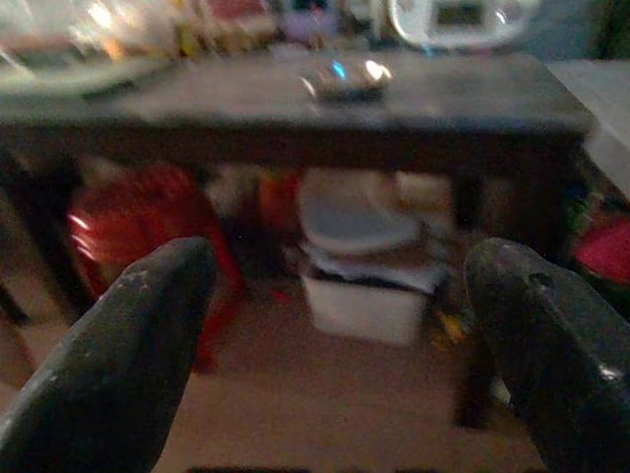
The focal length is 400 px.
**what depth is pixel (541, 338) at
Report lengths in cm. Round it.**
Roughly 7 cm from the viewpoint.

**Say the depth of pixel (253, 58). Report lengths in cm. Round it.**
Roughly 83 cm.

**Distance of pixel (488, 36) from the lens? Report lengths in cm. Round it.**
The depth is 72 cm.

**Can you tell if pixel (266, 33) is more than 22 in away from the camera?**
Yes.

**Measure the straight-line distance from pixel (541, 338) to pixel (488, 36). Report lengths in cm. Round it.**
approx 80 cm

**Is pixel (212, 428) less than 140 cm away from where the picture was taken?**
Yes.

